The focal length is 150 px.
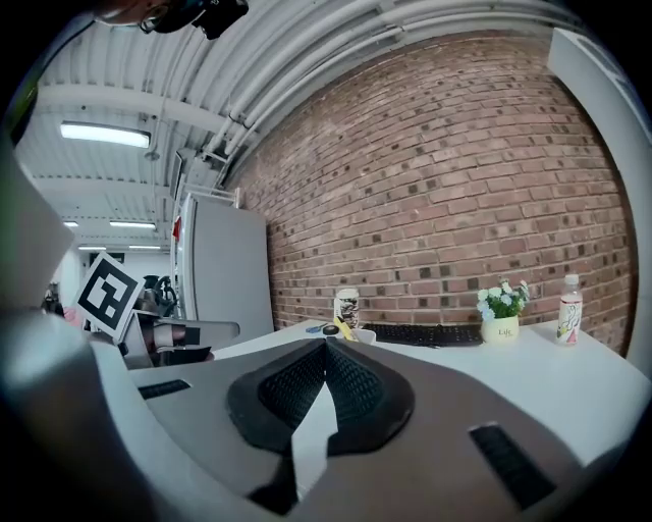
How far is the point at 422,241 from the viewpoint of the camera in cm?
54.0

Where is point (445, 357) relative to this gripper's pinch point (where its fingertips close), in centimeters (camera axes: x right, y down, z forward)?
(32.6, 20.4, 20.9)

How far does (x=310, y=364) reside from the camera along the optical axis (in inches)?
3.36

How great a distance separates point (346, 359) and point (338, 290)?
69.6cm

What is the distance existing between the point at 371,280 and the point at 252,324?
0.768 m

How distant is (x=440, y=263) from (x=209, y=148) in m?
2.331

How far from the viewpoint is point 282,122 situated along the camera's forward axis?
112.2 centimetres

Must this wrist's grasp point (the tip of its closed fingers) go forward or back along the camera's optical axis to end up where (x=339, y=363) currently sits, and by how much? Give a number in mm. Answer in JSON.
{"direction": "back", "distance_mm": 21}

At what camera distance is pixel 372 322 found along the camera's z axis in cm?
66.0

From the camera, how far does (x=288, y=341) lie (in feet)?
1.941

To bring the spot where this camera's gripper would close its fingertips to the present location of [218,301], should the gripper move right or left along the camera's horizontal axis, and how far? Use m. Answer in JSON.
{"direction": "left", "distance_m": 0.591}

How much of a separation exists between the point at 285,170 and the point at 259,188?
1.271 feet

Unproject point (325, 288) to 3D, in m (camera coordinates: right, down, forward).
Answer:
(-0.010, 0.140, 0.818)

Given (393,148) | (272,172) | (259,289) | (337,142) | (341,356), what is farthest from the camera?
(272,172)

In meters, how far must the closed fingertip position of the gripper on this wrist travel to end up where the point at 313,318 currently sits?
0.819

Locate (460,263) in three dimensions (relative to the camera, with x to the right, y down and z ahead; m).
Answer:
(0.484, 0.005, 0.456)

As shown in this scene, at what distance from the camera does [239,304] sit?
2.738 feet

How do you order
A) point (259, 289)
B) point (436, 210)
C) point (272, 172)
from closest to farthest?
1. point (436, 210)
2. point (259, 289)
3. point (272, 172)

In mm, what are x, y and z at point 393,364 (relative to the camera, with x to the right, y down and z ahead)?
(35, 55, 70)

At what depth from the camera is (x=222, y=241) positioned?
791 millimetres

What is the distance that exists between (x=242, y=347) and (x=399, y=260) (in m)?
0.732

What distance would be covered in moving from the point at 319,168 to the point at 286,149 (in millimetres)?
480

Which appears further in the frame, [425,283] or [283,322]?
[283,322]

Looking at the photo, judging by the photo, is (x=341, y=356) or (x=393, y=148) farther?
(x=393, y=148)

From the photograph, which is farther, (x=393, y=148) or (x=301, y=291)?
(x=301, y=291)

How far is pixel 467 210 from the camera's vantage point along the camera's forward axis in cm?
43.5

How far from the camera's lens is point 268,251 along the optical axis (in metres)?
1.149
